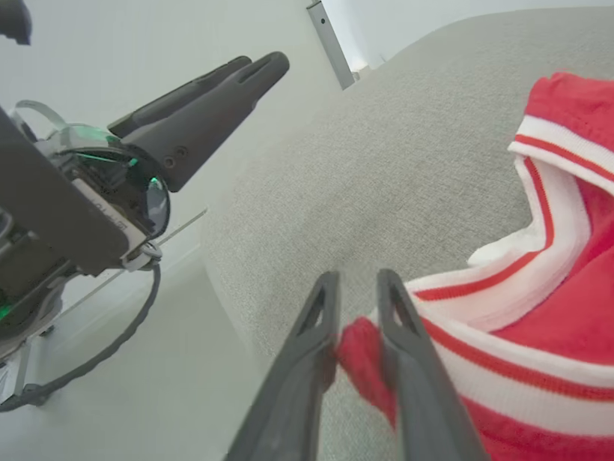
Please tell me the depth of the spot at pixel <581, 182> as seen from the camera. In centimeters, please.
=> 12.8 cm
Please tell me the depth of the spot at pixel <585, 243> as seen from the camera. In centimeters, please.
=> 12.1 cm
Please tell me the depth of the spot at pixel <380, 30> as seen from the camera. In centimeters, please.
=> 96.4 cm
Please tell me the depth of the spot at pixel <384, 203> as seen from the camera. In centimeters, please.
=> 27.1 cm
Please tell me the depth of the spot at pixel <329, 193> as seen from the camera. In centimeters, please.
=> 32.9 cm
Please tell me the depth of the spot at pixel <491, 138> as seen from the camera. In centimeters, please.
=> 24.9 cm
